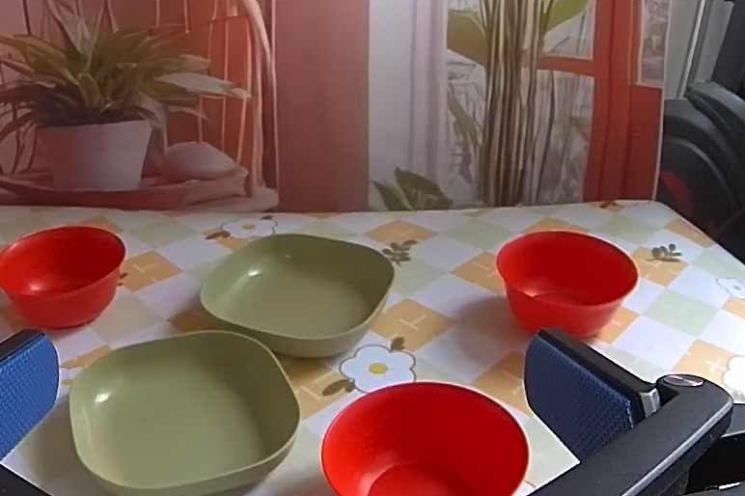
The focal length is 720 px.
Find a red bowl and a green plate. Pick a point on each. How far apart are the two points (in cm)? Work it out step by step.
Red bowl: at (567, 282), depth ≈ 58.5 cm
Green plate: at (305, 294), depth ≈ 61.5 cm
Difference in the image plane ≈ 22.6 cm
Depth difference = 61.5 - 58.5 = 3.0 cm
Total distance = √(difference in the image plane² + depth difference²) = √(22.6² + 3.0²) = 22.8 cm
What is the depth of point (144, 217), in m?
0.766
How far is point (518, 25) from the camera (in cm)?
81.7
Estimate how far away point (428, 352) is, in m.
0.534
